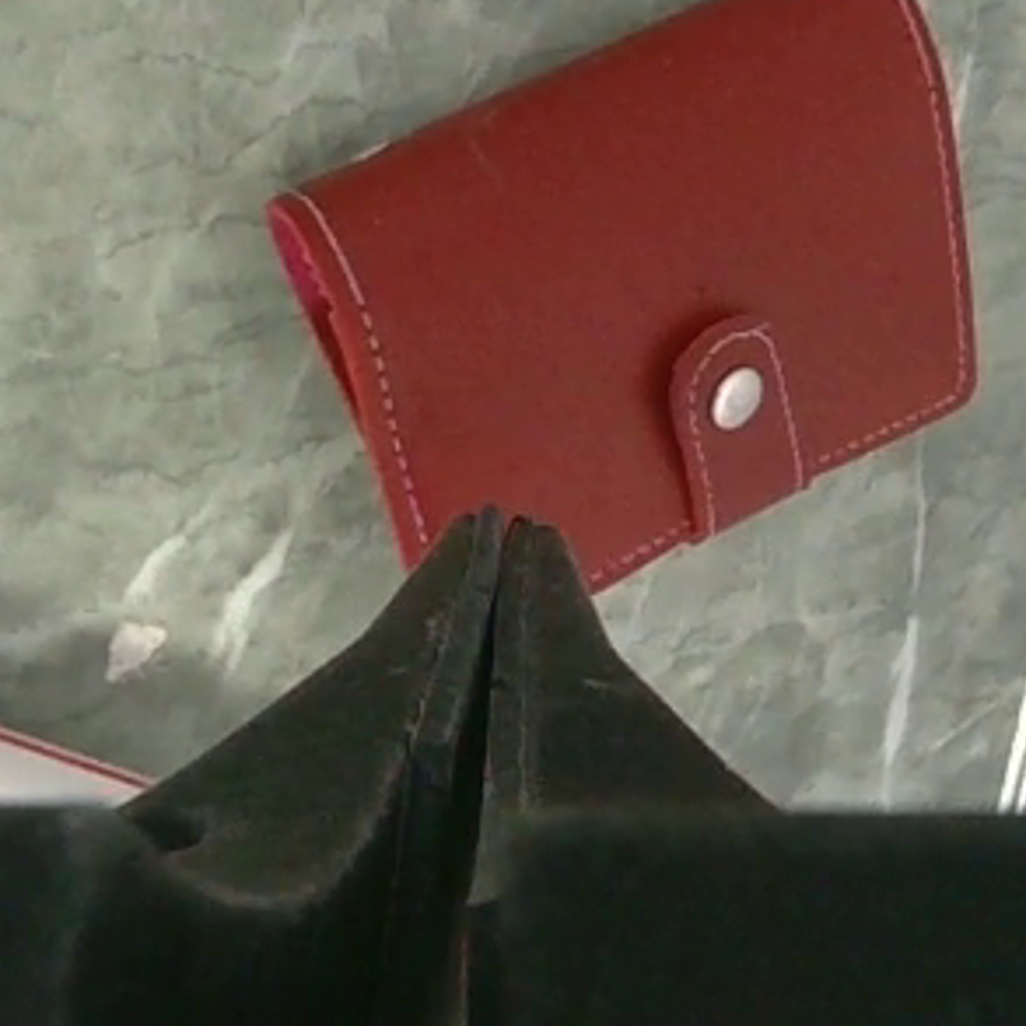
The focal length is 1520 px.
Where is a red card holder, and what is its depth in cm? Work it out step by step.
Pixel: (628, 281)
Opposite edges: (566, 67), (762, 508)
Size in pixels = √((762 - 566)² + (508 - 67)²) = 483 px
Real size ≈ 7.3 cm
Depth = focal length · real size / size in pixels = 1520 · 7.3 / 483 = 23.0 cm
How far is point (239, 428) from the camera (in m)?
0.219
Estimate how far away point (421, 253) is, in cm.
19.9
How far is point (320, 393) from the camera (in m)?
0.224
